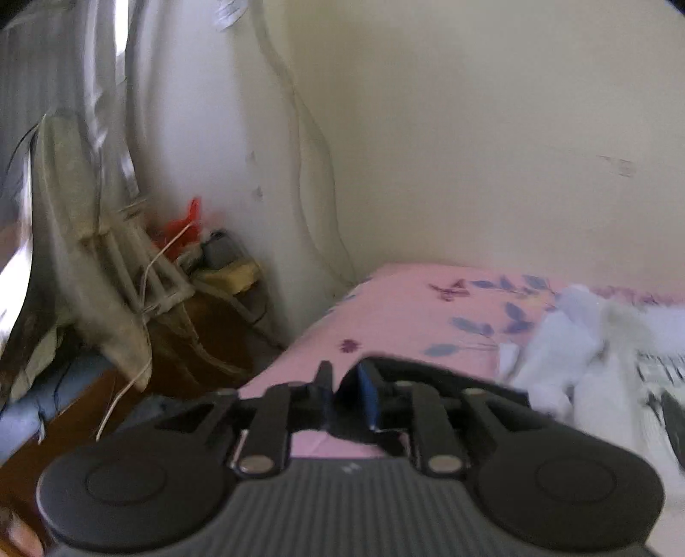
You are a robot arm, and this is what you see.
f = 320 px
<question>I want to know how far point (x=278, y=232) is from the camera. Use millimeters. No need to be exact. Return JSON.</question>
<answer>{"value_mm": 559}</answer>
<question>i need the depth for point (x=535, y=144)
Use millimeters. No need to be exact. Return JSON.</question>
<answer>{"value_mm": 371}</answer>
<question>Tell me how far into the scene point (x=357, y=291) sits, measured from the camera. Use millimeters. No need to be exact. Return JSON.</question>
<answer>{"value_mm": 516}</answer>
<question>If I'm looking through this camera, how far away is point (x=98, y=277), in millimeters? No need to be exact. Return JSON.</question>
<answer>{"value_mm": 336}</answer>
<question>distance point (x=278, y=232) and point (x=316, y=79)
Use millimeters. No need to be exact. Return JSON.</question>
<answer>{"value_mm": 296}</answer>
<question>Point (x=98, y=277) to point (x=535, y=144), how far, in millimeters? No need to be exact. Return JSON.</question>
<answer>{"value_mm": 647}</answer>
<question>What's the camera's distance to point (x=316, y=79), in millimeters? No need to be exact. Return JSON.</question>
<answer>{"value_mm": 479}</answer>
